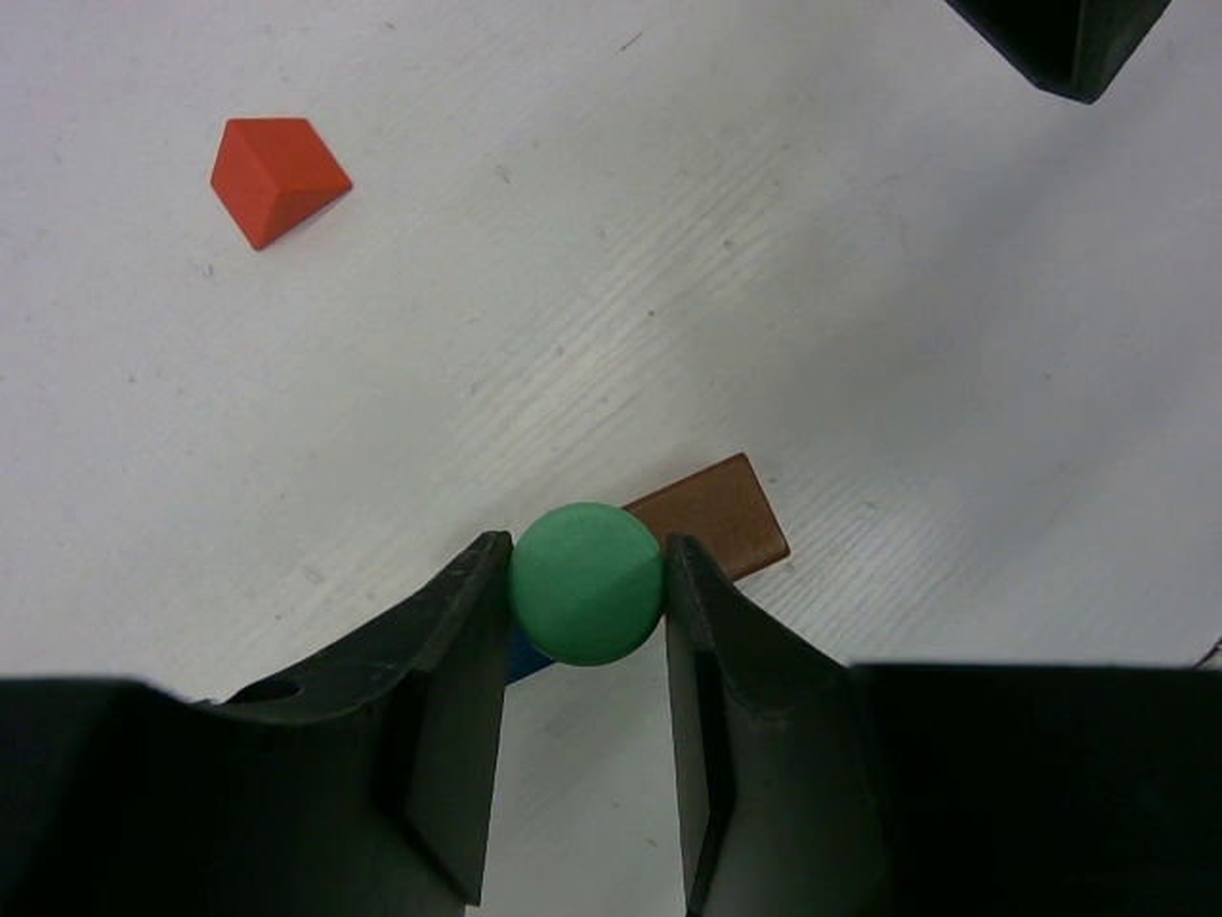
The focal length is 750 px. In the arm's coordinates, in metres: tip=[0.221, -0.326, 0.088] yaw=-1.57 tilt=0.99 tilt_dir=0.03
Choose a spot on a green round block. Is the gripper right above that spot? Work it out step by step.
Green round block: at (587, 579)
Where the gripper would land: (582, 587)
Offset right in the picture ~ 0.002 m
Offset up in the picture ~ 0.002 m
Picture right, in the arm's axes = (cos(yaw), sin(yaw)) = (cos(-1.57), sin(-1.57)) = (0.001, -1.000)
Picture up, in the arm's axes = (-sin(yaw), cos(yaw)) = (1.000, 0.001)
Move = offset right * picture right + offset up * picture up = 0.002 * (0.001, -1.000) + 0.002 * (1.000, 0.001) = (0.002, -0.002) m
Target = tip + move = (0.221, -0.326) + (0.002, -0.002) = (0.223, -0.328) m
Distance to move = sqrt(0.002**2 + (-0.002)**2) = 0.003 m
Lined up (within 0.02 m)? 0.003 < 0.02, so yes
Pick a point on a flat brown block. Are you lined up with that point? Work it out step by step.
Flat brown block: at (716, 520)
Where the gripper would land: (582, 587)
Offset right in the picture ~ 0.032 m
Offset up in the picture ~ 0.017 m
Picture right, in the arm's axes = (cos(yaw), sin(yaw)) = (cos(-1.57), sin(-1.57)) = (0.001, -1.000)
Picture up, in the arm's axes = (-sin(yaw), cos(yaw)) = (1.000, 0.001)
Move = offset right * picture right + offset up * picture up = 0.032 * (0.001, -1.000) + 0.017 * (1.000, 0.001) = (0.017, -0.032) m
Target = tip + move = (0.221, -0.326) + (0.017, -0.032) = (0.238, -0.358) m
Distance to move = sqrt(0.017**2 + (-0.032)**2) = 0.036 m
Lined up (within 0.02 m)? 0.036 >= 0.02, so no
